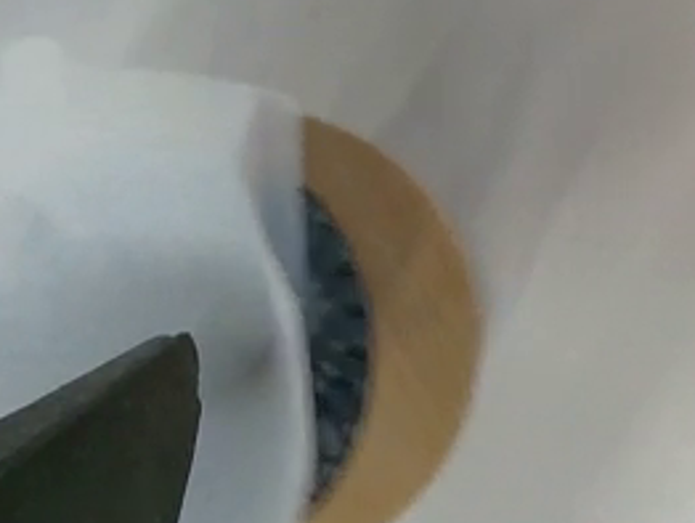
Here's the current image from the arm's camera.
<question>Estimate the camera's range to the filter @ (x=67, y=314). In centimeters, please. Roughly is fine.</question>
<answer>Somewhere near 20 cm.</answer>
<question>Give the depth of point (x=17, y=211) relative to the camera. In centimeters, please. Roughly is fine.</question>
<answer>Its depth is about 20 cm.</answer>
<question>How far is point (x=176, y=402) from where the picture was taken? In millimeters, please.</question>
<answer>Somewhere near 144 mm.</answer>
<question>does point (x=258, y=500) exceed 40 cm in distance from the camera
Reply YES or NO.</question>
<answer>NO</answer>
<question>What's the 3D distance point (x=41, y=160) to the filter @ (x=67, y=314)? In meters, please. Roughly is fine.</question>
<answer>About 0.03 m, straight-line.</answer>
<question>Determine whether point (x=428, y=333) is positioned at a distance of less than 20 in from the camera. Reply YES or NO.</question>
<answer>YES</answer>
